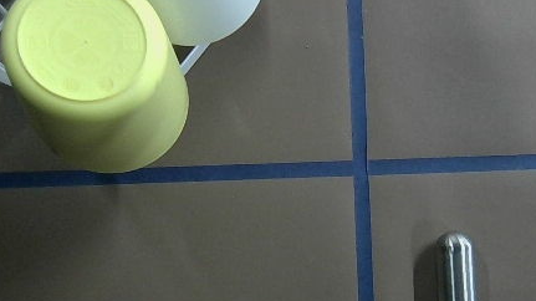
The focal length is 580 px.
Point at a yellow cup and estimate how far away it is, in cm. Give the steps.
Pixel: (90, 60)
Edge pixels: (25, 107), (166, 36)
Span in the image = sqrt((166 - 25)**2 + (107 - 36)**2) = 158 px
Physical span ~ 5.8 cm
Distance from the camera = focal length * physical span / span in the image = 580 * 5.8 / 158 = 21.3 cm
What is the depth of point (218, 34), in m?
0.28
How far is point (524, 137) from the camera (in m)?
0.37
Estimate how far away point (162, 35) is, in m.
0.22
